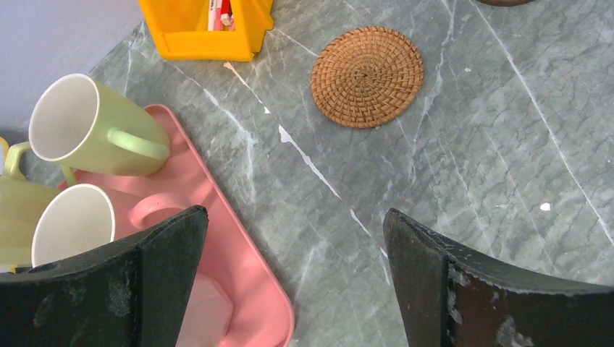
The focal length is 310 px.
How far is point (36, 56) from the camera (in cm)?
39.4
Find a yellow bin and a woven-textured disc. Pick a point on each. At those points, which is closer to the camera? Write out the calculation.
Yellow bin: at (175, 17), depth ≈ 35.4 cm
Woven-textured disc: at (367, 74), depth ≈ 29.8 cm
Comparison: 29.8 < 35.4
Closer to the camera: woven-textured disc
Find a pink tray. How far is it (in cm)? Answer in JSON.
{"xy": [261, 328], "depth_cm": 27.4}
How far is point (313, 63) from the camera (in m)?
0.326
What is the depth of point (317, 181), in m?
0.294
